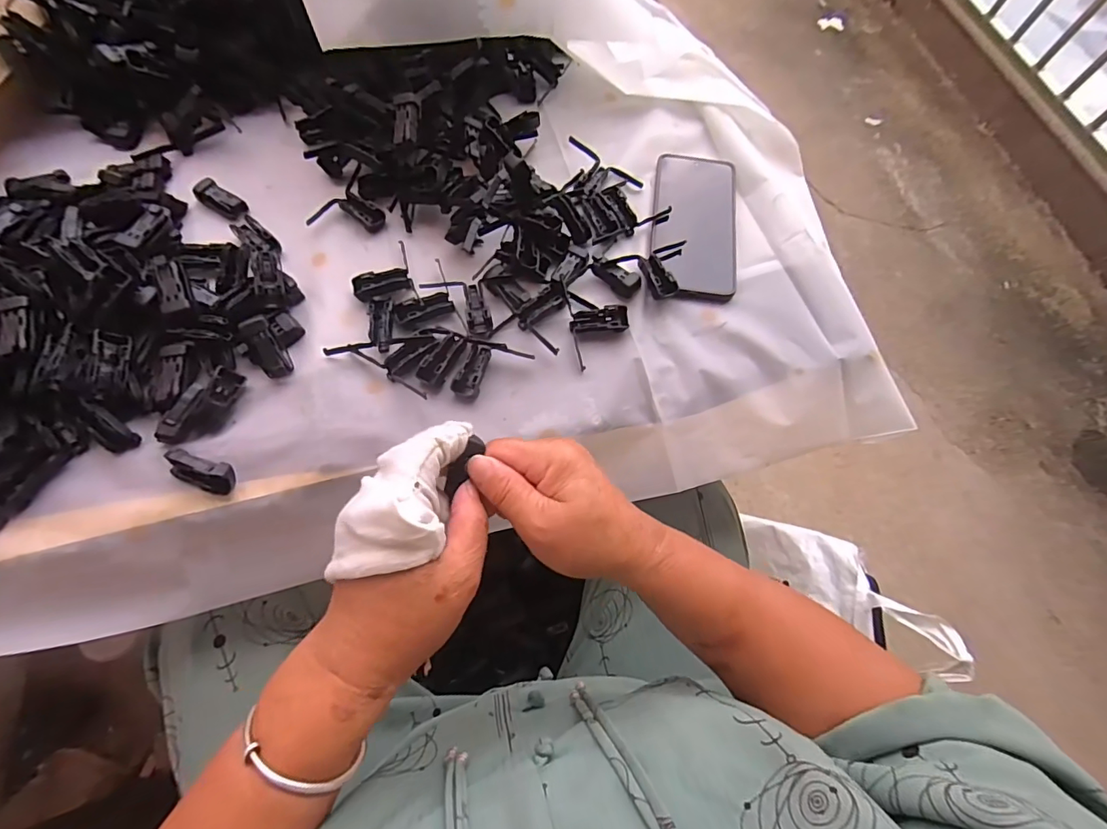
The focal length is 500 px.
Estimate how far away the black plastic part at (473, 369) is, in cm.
39.7
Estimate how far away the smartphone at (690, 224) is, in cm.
47.2
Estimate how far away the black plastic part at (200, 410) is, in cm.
36.6
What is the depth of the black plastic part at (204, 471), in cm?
34.7
